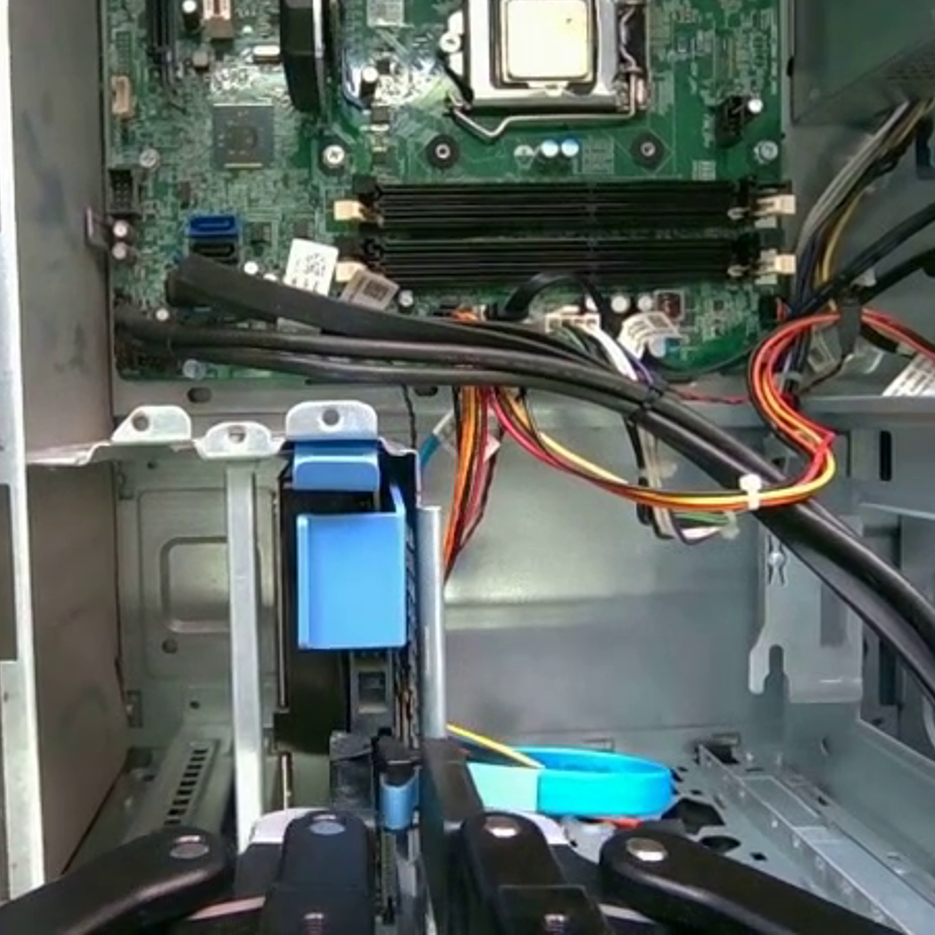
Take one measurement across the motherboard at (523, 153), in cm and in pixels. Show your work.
Real size ~ 24.5 cm
Opposite edges: (106, 153), (780, 153)
Size in pixels = 780 - 106 = 674 px
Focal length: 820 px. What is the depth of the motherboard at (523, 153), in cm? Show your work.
Distance = focal length * real size / size in pixels = 820 * 24.5 / 674 = 29.8 cm
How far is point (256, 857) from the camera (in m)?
0.110
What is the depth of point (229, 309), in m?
0.238
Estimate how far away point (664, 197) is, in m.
0.295
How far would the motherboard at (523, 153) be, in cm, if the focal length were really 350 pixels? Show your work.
Distance = focal length * real size / size in pixels = 350 * 24.5 / 674 = 12.7 cm
